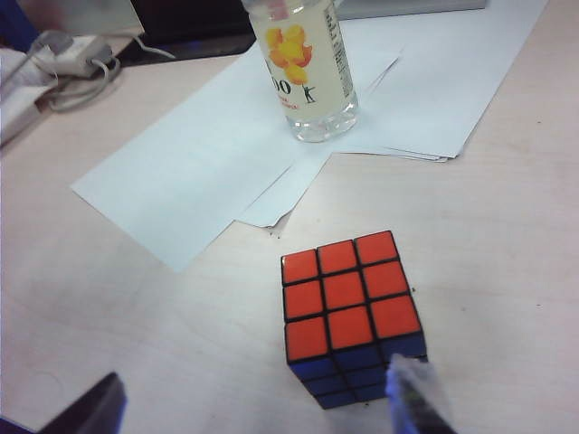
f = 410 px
How wide must the gripper open to fit around the cube located at <350, 316>, in cm?
Answer: ~5.6 cm.
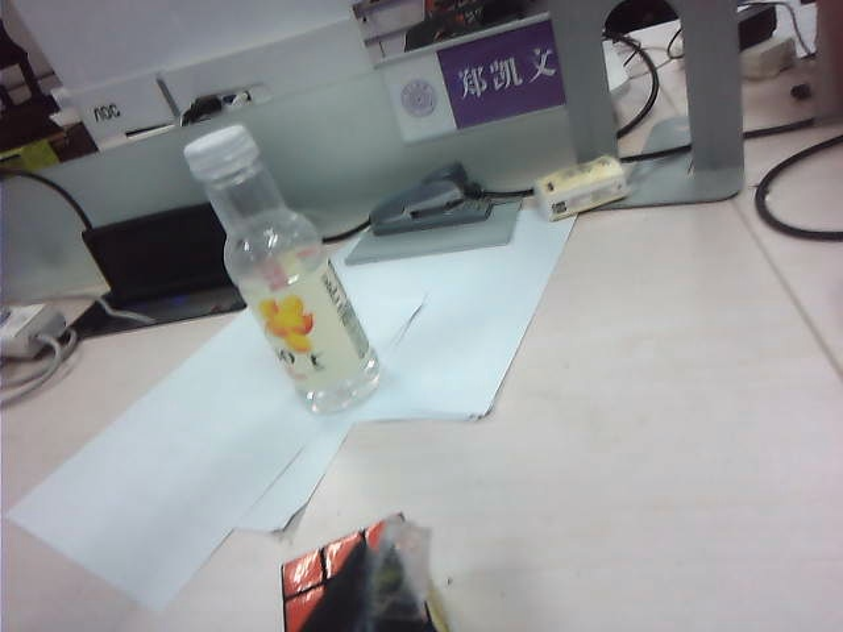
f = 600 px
How wide must the gripper open to fit around the bottle located at <279, 266>, in cm?
Answer: ~5.8 cm.
